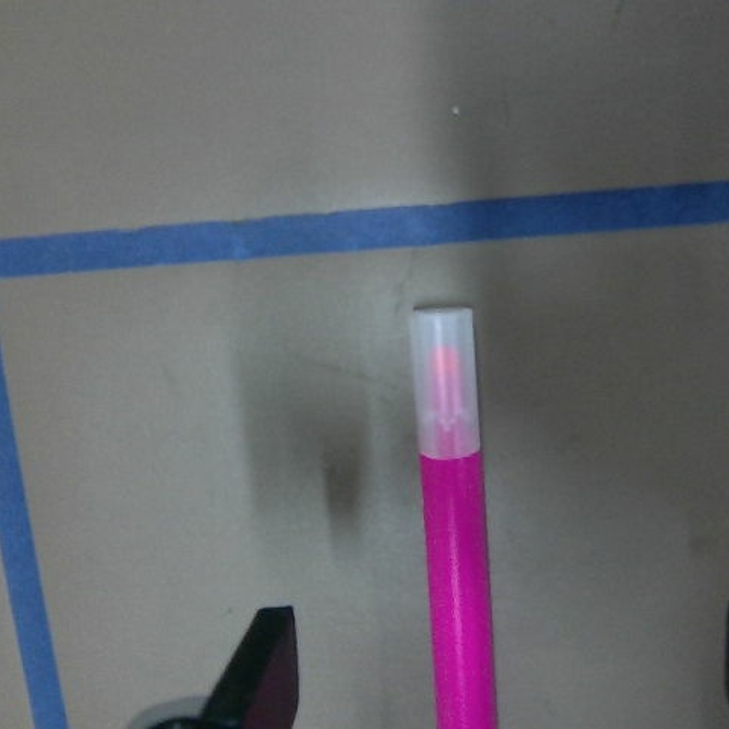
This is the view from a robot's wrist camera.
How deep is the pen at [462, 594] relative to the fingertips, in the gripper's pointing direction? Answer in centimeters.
1.6 centimeters
